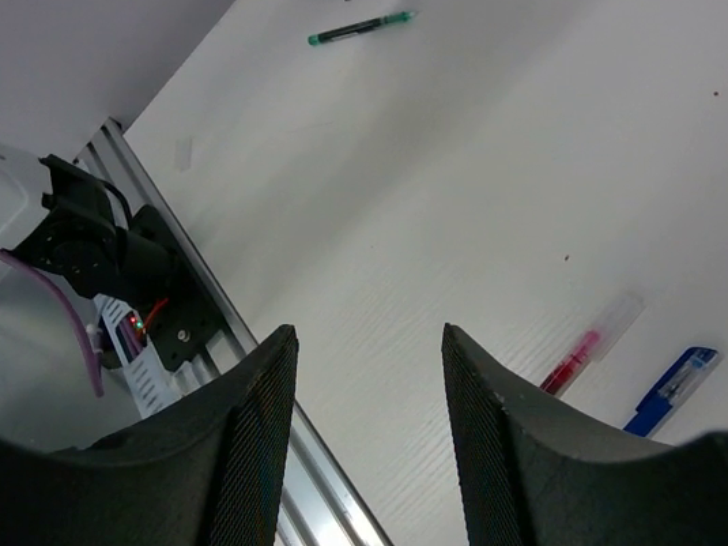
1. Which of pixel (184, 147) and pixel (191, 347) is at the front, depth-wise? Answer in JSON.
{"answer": "pixel (191, 347)"}
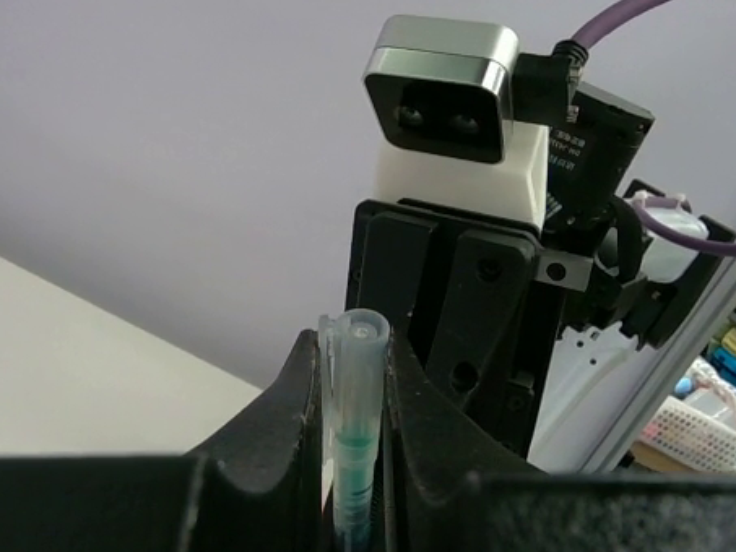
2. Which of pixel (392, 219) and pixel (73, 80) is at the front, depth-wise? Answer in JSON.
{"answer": "pixel (392, 219)"}
